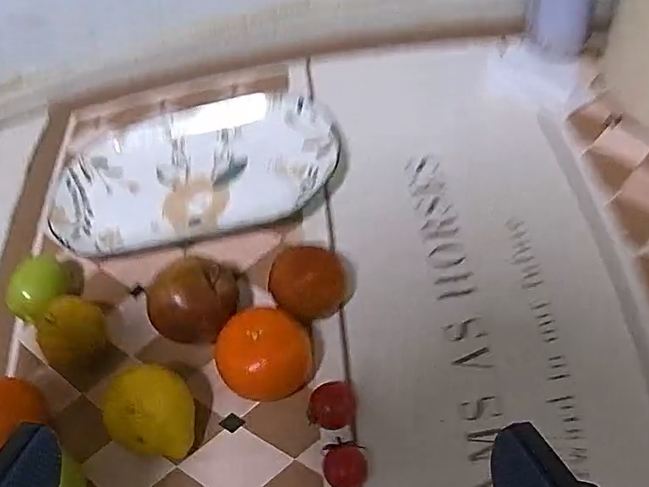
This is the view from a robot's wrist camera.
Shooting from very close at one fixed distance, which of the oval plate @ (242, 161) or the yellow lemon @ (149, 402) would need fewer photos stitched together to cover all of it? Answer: The yellow lemon
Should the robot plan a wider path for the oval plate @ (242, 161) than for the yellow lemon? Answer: Yes
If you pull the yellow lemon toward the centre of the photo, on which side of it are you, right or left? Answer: Right
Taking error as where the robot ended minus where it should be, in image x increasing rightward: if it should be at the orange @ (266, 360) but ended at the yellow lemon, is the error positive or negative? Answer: Negative
